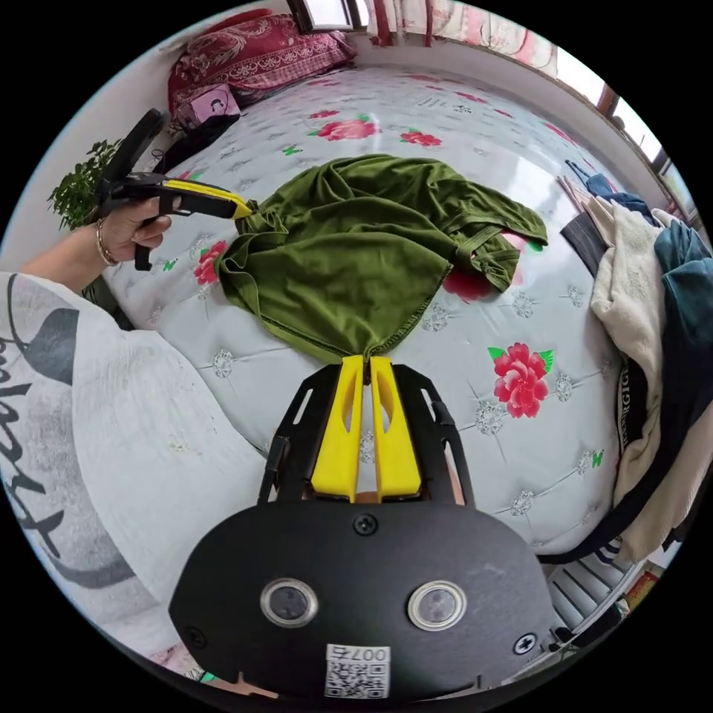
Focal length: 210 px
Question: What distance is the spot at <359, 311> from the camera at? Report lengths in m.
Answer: 0.196m

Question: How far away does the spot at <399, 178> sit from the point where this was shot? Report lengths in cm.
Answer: 19.8cm

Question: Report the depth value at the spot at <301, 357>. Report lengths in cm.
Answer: 20.3cm

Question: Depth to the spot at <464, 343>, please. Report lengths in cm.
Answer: 19.2cm

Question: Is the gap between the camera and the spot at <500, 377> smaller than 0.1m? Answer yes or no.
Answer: no

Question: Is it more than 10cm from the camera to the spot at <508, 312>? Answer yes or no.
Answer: yes

